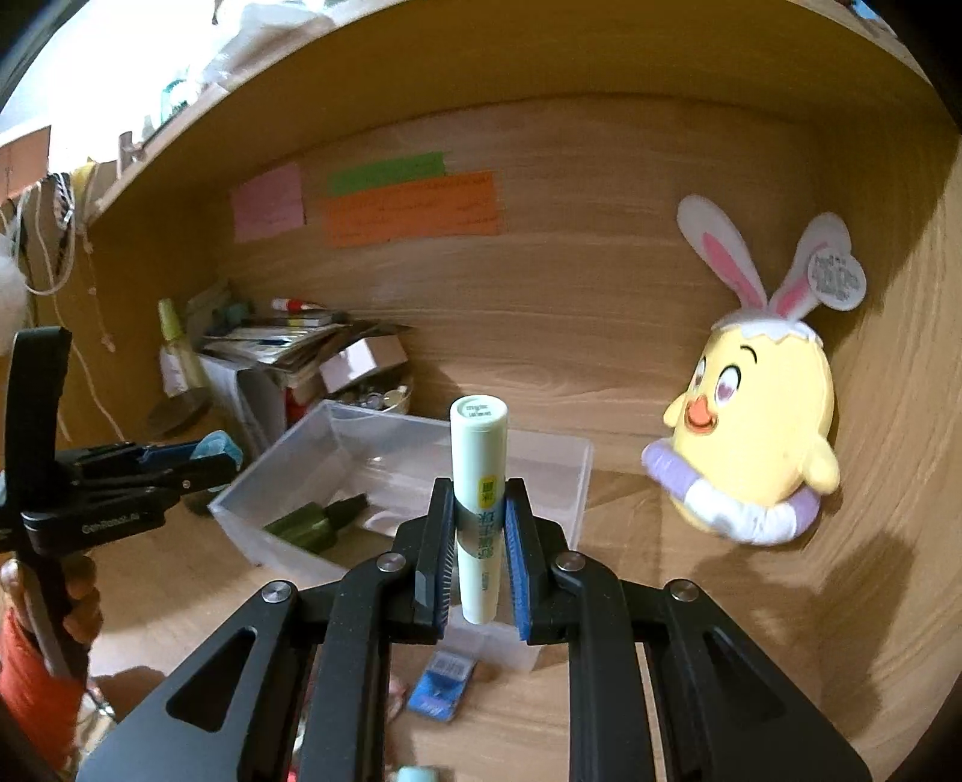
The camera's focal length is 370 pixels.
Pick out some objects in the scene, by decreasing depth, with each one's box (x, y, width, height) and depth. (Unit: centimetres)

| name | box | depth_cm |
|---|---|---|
| red marker | [271, 298, 54, 15] | 43.9 |
| pink paper note | [230, 162, 75, 81] | 38.3 |
| clear plastic bin | [211, 401, 382, 269] | 36.9 |
| white small box | [319, 335, 88, 59] | 36.5 |
| orange paper note | [322, 171, 178, 77] | 32.6 |
| green paper note | [328, 152, 118, 45] | 32.2 |
| clear bottle | [158, 299, 51, 90] | 31.2 |
| dark green bottle | [265, 494, 103, 59] | 25.6 |
| yellow plush toy | [642, 196, 223, 350] | 19.5 |
| blue small box | [408, 650, 68, 72] | 17.4 |

